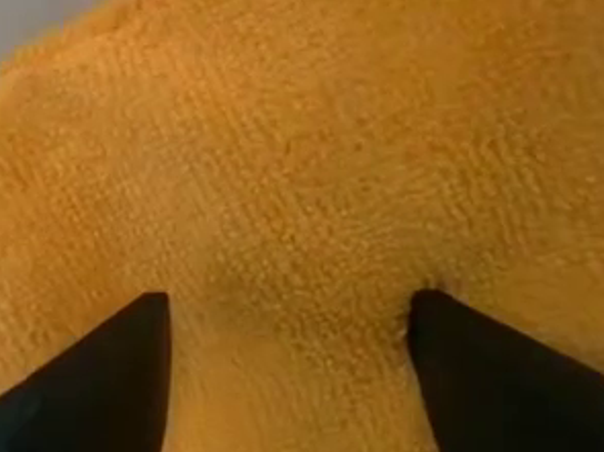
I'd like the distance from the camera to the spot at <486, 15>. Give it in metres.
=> 0.106 metres
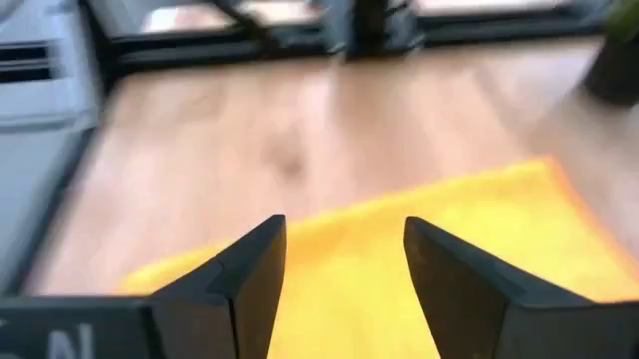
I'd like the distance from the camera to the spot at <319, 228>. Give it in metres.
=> 0.296 metres
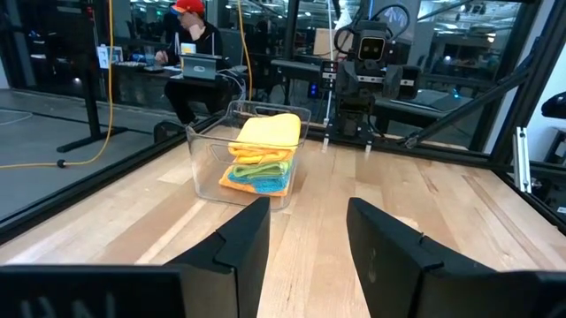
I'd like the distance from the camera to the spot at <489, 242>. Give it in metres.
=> 0.392 metres
